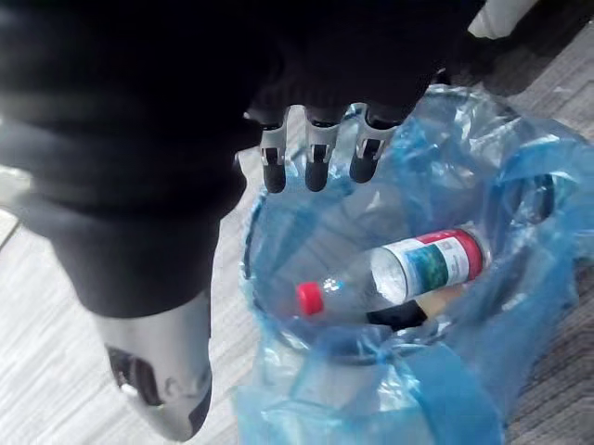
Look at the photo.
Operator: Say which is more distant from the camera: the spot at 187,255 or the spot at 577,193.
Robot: It would be the spot at 577,193.
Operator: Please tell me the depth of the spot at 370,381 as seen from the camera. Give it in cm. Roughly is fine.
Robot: It's about 16 cm away.
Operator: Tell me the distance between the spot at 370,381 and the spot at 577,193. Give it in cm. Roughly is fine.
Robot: It comes to 15 cm.
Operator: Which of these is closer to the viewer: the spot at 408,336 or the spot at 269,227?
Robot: Closer: the spot at 408,336
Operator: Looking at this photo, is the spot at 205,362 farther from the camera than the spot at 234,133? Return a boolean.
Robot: true
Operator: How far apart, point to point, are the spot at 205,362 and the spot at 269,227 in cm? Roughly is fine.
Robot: It's about 24 cm.
